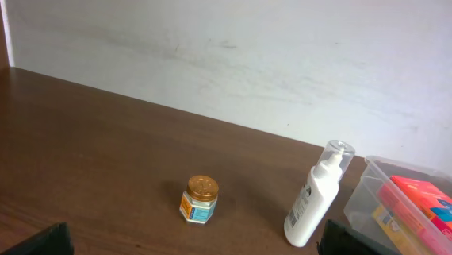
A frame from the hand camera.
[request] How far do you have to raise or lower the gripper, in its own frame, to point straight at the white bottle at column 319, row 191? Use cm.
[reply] Move 9.9 cm down.
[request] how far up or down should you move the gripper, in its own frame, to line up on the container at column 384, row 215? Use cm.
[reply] Move the gripper 15.7 cm down.
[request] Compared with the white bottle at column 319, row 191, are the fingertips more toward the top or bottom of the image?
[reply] The fingertips are closer to the bottom edge than the white bottle at column 319, row 191.
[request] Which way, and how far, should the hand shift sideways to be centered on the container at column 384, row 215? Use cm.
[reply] Looks like 24.0 cm to the right.
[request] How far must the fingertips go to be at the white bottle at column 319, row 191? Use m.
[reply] 0.229 m away.
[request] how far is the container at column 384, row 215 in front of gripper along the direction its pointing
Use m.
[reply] 0.185 m ahead.
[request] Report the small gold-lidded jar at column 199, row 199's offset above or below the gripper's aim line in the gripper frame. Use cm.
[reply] Go 12.0 cm down.
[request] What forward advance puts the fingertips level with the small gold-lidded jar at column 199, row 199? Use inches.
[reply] Close to 6.8 in.
